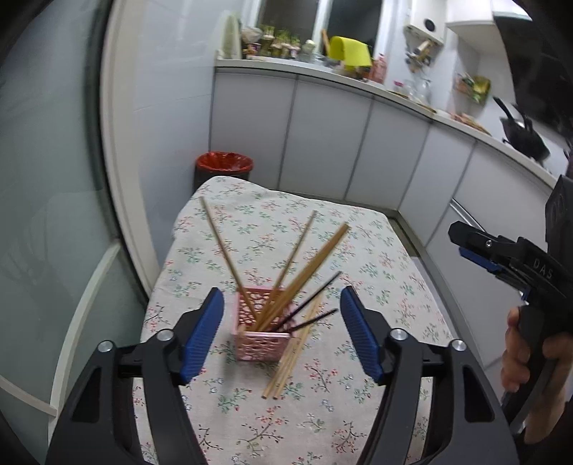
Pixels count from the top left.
(1) Would you say the surface at (359,285) or the cloth seen at (376,250) is farther from the camera?
Solution: The cloth seen at (376,250)
(2) If you measured from the camera, how much farther would the surface at (156,152) be than the pink holder seen at (260,338) (centimetres)?
Solution: 28.4 cm
(3) Give me the range from the camera to the surface at (265,272). Answer in centimetres.
Solution: 43.8 cm
(4) Give me the range from the camera to the surface at (317,279). Answer in centimetres.
Solution: 44.9 cm
(5) Looking at this photo, is the surface at (394,235) or the surface at (370,392) farther from where the picture was taken?
Solution: The surface at (394,235)
(6) the depth at the surface at (122,125) (centimetres)?
Solution: 20.0 cm
